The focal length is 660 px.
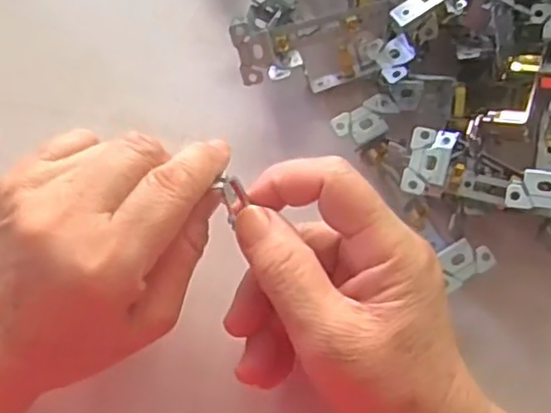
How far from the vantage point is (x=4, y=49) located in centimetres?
37.4

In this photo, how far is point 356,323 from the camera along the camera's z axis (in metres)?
0.254

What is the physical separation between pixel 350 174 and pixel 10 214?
136mm

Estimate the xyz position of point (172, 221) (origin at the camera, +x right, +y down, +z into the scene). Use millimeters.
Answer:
(-42, 6, 270)

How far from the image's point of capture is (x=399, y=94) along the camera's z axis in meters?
0.341

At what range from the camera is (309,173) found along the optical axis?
0.888ft

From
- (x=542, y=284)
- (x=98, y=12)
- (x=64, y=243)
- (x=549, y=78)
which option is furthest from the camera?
(x=98, y=12)

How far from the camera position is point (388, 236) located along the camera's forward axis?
0.865 feet

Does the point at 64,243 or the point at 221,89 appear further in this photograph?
the point at 221,89

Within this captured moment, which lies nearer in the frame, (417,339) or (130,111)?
(417,339)

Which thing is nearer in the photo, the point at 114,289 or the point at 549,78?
the point at 114,289

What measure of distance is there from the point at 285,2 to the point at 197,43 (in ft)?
0.199

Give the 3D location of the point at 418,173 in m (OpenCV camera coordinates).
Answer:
(0.068, -0.016, 0.306)

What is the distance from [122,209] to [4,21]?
7.31 inches

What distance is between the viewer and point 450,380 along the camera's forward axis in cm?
26.3

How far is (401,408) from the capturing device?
25.5 centimetres

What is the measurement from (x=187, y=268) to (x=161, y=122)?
0.349 ft

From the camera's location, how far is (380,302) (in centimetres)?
26.0

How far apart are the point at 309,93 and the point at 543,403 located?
201 mm

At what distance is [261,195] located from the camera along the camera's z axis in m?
0.279

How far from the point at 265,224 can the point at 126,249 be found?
0.186 feet

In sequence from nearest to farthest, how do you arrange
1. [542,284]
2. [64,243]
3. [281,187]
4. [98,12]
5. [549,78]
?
[64,243] < [281,187] < [549,78] < [542,284] < [98,12]

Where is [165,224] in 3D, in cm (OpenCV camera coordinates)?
(-4.4, 0.7, 26.7)
